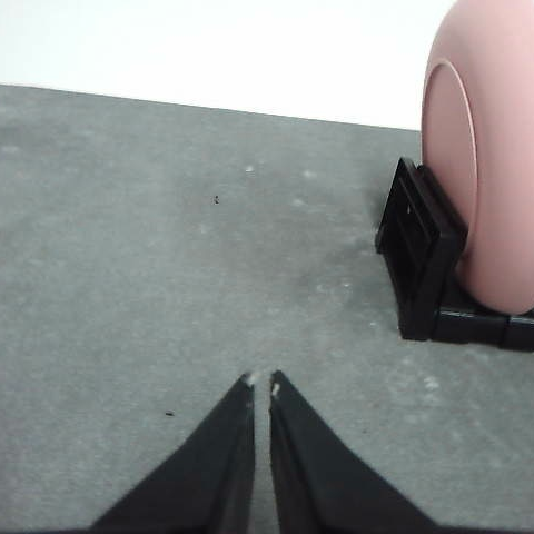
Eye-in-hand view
Prompt: Could you work out how far sideways the hand needs to shift to line up with the pink plate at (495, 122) (centimeters)? Round it. Don't use digits.
Response: Right: eleven centimetres.

Prompt: Measured only along the gripper's pointing direction, how far away from the fingertips is the pink plate (centimeters)? Round it. Don't use digits.
Response: Fifteen centimetres.

